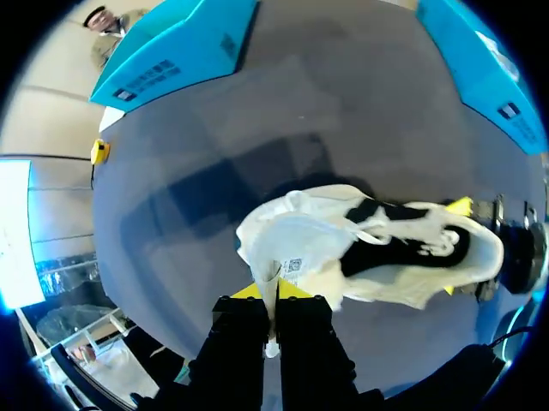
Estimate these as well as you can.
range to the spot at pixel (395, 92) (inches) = 7
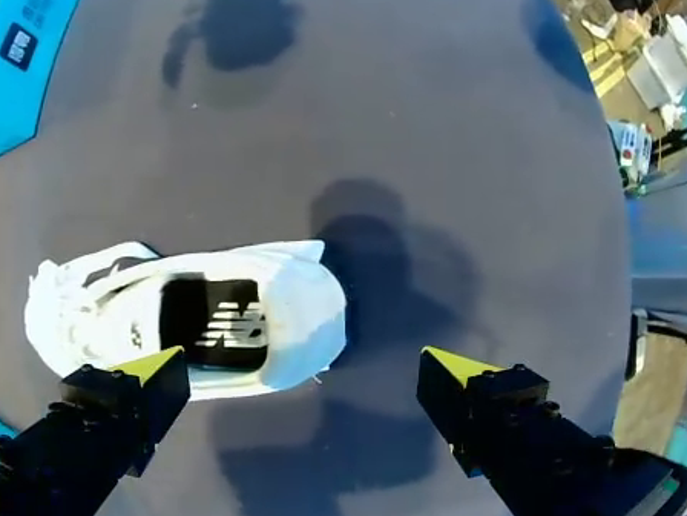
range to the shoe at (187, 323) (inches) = 7
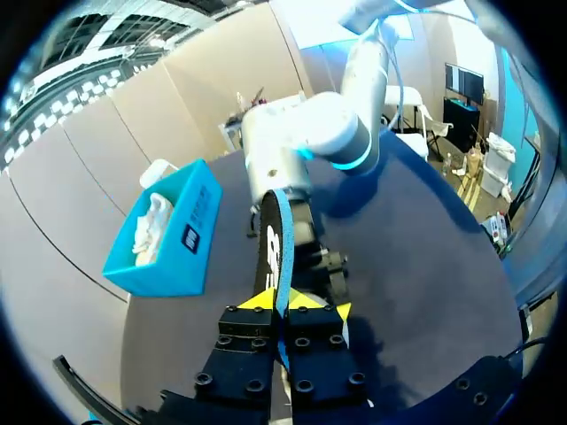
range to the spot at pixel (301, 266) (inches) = 10
